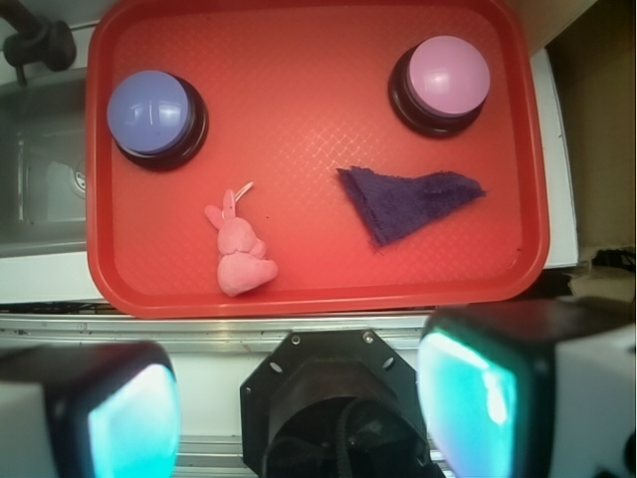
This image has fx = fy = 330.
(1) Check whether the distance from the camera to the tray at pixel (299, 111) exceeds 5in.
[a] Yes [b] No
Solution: a
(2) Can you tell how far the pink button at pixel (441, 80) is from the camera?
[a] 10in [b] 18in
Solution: a
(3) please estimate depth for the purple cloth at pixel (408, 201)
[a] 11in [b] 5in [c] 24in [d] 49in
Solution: a
